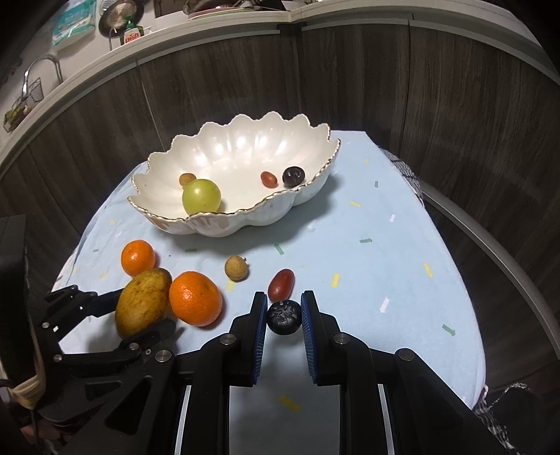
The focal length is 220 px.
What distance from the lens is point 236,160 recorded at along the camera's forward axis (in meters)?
0.351

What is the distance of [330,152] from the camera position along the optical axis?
0.237 meters

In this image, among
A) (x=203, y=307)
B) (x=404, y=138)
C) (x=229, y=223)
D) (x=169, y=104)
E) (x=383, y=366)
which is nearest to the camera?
(x=383, y=366)

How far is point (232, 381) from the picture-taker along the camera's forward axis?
6.3cm

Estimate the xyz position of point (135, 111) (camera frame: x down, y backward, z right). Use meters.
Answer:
(-0.330, -0.378, -0.377)

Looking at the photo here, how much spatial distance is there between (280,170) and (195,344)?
256mm

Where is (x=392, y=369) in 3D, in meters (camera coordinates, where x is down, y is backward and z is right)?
(0.047, -0.061, 0.040)

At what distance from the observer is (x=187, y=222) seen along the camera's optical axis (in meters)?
0.171

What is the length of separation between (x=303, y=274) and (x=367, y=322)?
0.072 metres

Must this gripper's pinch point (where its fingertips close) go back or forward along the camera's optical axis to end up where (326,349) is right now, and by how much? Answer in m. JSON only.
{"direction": "back", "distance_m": 0.055}

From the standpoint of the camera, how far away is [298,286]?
0.616ft

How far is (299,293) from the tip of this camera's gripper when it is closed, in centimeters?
5.6

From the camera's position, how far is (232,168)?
1.111 ft

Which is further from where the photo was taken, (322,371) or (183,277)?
(183,277)

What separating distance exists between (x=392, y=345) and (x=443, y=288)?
3.09 inches

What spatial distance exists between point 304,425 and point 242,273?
139 mm

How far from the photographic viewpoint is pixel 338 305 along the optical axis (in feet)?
0.558

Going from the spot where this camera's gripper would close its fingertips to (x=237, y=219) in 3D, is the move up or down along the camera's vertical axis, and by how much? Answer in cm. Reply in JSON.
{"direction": "up", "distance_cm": 5.5}

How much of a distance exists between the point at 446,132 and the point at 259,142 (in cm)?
33.4

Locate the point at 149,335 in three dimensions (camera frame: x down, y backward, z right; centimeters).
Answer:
(7.0, -12.5, -9.8)

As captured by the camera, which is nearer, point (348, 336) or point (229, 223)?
point (348, 336)

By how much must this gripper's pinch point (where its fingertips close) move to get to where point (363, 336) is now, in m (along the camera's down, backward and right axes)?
(0.038, -0.020, 0.061)

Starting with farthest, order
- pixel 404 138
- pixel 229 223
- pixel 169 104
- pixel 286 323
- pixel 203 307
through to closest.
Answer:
pixel 169 104
pixel 404 138
pixel 229 223
pixel 203 307
pixel 286 323

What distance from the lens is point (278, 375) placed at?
0.449 feet

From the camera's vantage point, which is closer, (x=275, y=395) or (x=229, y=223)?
(x=275, y=395)

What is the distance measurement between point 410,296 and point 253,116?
0.610m

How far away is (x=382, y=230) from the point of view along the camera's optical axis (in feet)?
0.712
